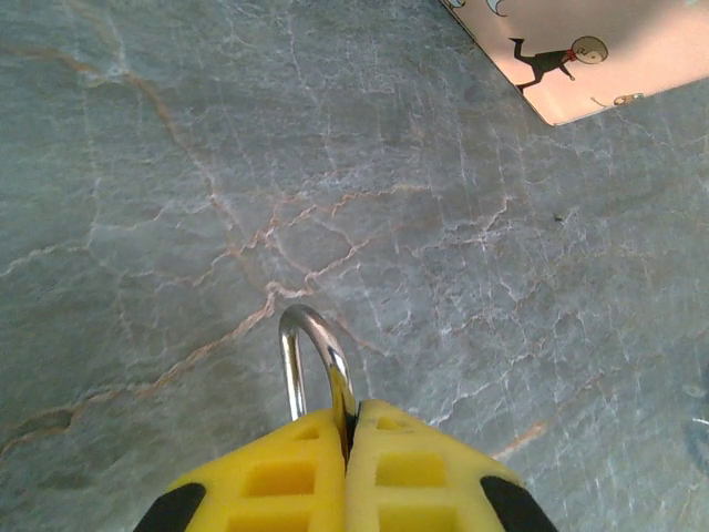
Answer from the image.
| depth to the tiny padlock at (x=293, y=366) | 122 mm. |
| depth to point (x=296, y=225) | 126 mm. |
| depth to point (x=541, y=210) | 188 mm. |
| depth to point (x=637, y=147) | 236 mm. |
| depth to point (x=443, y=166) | 158 mm. |
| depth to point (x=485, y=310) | 167 mm. |
